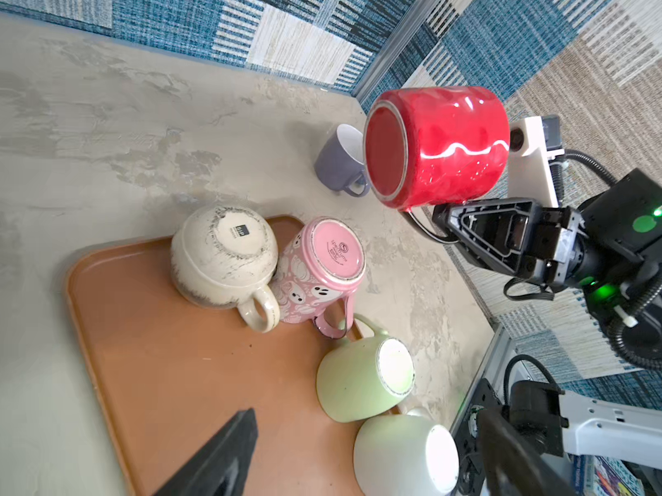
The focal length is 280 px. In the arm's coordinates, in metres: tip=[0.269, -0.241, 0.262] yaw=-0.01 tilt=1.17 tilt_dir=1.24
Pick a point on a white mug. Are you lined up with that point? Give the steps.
White mug: pixel (406, 462)
Going straight down, the gripper lands at: (202, 429)
Gap right in the image ≈ 0.184 m
Gap up in the image ≈ -0.027 m
Image right, in the arm's axes = (cos(yaw), sin(yaw)) = (cos(-0.01), sin(-0.01)) = (1.000, -0.010)
Image up, in the arm's axes = (-sin(yaw), cos(yaw)) = (0.010, 1.000)
Move = gap right · image right + gap up · image up = 0.184 · (1.000, -0.010) + (-0.027) · (0.010, 1.000) = (0.184, -0.029) m
Goal = tip + move = (0.269, -0.241) + (0.184, -0.029) = (0.453, -0.270) m
Length of the move = √(0.184² + (-0.029)²) = 0.186 m
Lined up (within 0.02 m)? 0.186 ≥ 0.02, so no
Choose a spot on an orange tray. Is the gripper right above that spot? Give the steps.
Orange tray: pixel (180, 366)
Going straight down, the gripper lands at: (202, 429)
Gap right in the image ≈ -0.034 m
Gap up in the image ≈ 0.049 m
Image right, in the arm's axes = (cos(yaw), sin(yaw)) = (cos(-0.01), sin(-0.01)) = (1.000, -0.010)
Image up, in the arm's axes = (-sin(yaw), cos(yaw)) = (0.010, 1.000)
Move = gap right · image right + gap up · image up = -0.034 · (1.000, -0.010) + 0.049 · (0.010, 1.000) = (-0.034, 0.049) m
Goal = tip + move = (0.269, -0.241) + (-0.034, 0.049) = (0.235, -0.192) m
Length of the move = √((-0.034)² + 0.049²) = 0.060 m
Lined up (within 0.02 m)? 0.060 ≥ 0.02, so no
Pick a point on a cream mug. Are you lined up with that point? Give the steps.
Cream mug: pixel (224, 249)
Going straight down, the gripper lands at: (202, 429)
Gap right in the image ≈ -0.037 m, after correcting for the viewing angle (in raw pixels, the point is right of the landing spot)
Gap up in the image ≈ 0.128 m
Image right, in the arm's axes = (cos(yaw), sin(yaw)) = (cos(-0.01), sin(-0.01)) = (1.000, -0.010)
Image up, in the arm's axes = (-sin(yaw), cos(yaw)) = (0.010, 1.000)
Move = gap right · image right + gap up · image up = -0.037 · (1.000, -0.010) + 0.128 · (0.010, 1.000) = (-0.036, 0.128) m
Goal = tip + move = (0.269, -0.241) + (-0.036, 0.128) = (0.233, -0.113) m
Length of the move = √((-0.036)² + 0.128²) = 0.133 m
Lined up (within 0.02 m)? 0.133 ≥ 0.02, so no
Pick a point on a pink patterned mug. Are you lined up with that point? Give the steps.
Pink patterned mug: pixel (318, 276)
Going straight down, the gripper lands at: (202, 429)
Gap right in the image ≈ 0.050 m
Gap up in the image ≈ 0.120 m
Image right, in the arm's axes = (cos(yaw), sin(yaw)) = (cos(-0.01), sin(-0.01)) = (1.000, -0.010)
Image up, in the arm's axes = (-sin(yaw), cos(yaw)) = (0.010, 1.000)
Move = gap right · image right + gap up · image up = 0.050 · (1.000, -0.010) + 0.120 · (0.010, 1.000) = (0.051, 0.119) m
Goal = tip + move = (0.269, -0.241) + (0.051, 0.119) = (0.320, -0.122) m
Length of the move = √(0.051² + 0.119²) = 0.129 m
Lined up (within 0.02 m)? 0.129 ≥ 0.02, so no
